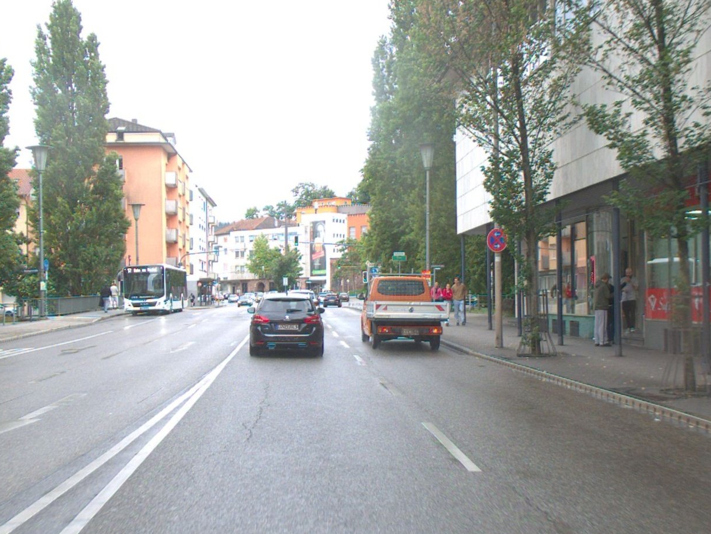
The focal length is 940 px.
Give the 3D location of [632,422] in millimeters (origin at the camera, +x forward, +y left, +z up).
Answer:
(11501, -3375, -1811)

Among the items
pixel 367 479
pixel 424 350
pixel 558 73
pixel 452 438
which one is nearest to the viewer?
pixel 367 479

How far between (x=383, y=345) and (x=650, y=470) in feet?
53.8

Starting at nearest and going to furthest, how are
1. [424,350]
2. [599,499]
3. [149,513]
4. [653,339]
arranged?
[149,513] < [599,499] < [653,339] < [424,350]

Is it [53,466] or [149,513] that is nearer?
[149,513]

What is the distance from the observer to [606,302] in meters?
23.9

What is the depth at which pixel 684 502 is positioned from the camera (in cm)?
712

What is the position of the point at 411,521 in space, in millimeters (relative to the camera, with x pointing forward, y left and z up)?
(6501, -392, -1681)

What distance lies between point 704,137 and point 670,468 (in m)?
6.38

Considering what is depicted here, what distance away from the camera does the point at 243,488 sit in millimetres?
7543

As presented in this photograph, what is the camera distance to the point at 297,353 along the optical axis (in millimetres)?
23929

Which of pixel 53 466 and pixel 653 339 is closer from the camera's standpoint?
pixel 53 466

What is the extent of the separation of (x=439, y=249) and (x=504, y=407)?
43.4m

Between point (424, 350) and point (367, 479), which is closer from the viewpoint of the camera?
point (367, 479)

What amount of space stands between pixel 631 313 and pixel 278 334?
9.71 m

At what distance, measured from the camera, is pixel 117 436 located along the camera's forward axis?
10.3 m

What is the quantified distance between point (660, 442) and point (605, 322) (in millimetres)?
14295

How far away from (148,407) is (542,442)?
18.3 ft

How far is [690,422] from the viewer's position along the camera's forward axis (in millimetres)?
11314

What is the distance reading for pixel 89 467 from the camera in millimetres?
8343

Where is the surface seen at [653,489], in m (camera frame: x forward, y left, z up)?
(7.59, -2.40, -1.71)

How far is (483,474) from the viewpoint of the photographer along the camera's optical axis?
8.14 m

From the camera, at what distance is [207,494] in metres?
7.31
